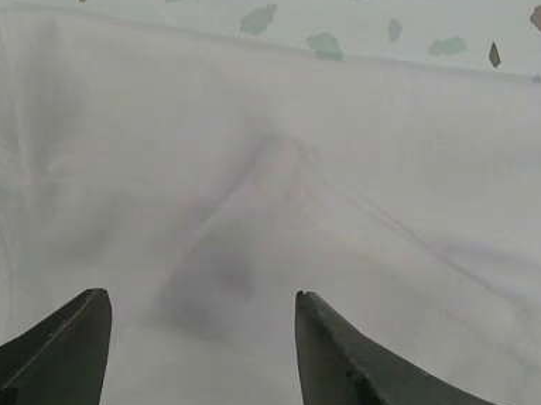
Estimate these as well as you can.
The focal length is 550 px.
Is the white cloth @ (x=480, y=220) located on the left relative to the gripper in this image?
no
What is the remaining forward travel for the fingers to reach the white cloth, in cm? Spell it out.
six centimetres
